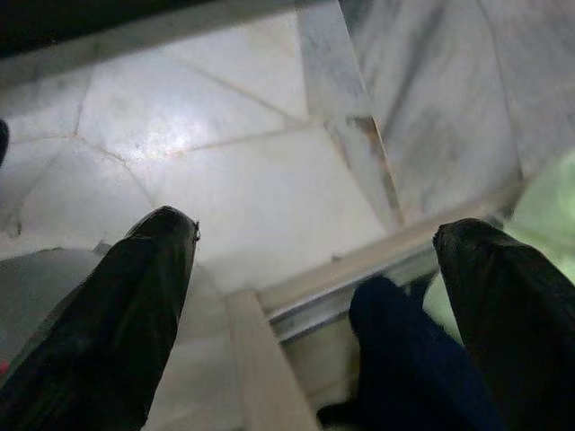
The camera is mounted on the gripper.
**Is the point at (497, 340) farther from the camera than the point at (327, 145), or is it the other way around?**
point at (327, 145)

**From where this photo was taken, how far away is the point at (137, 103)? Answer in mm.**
562

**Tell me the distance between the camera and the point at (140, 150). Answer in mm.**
568

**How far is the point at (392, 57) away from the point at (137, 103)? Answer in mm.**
440

